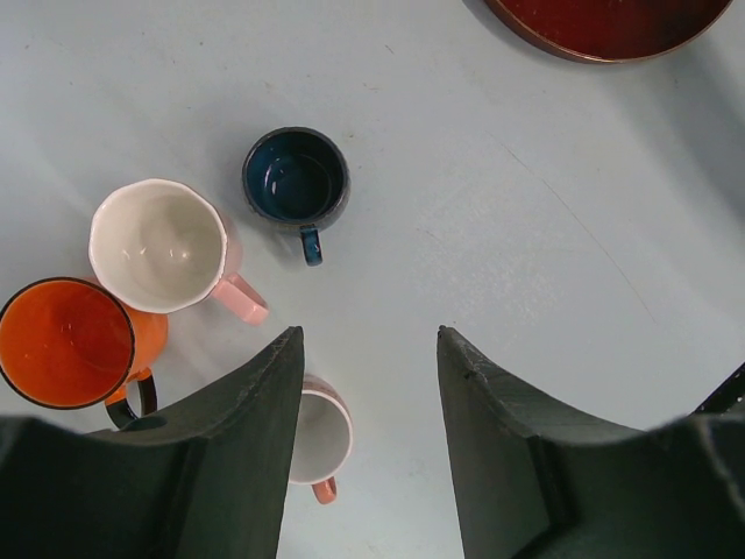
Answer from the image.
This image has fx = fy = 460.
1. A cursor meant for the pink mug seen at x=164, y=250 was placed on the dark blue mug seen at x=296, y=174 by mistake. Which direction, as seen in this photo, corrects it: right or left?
Left.
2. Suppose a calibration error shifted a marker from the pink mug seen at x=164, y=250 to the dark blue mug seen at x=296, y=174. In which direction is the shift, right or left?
Right.
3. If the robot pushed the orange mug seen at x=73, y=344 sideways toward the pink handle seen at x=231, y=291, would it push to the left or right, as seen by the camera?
Right.
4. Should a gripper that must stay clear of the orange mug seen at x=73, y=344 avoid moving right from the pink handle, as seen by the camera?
No.
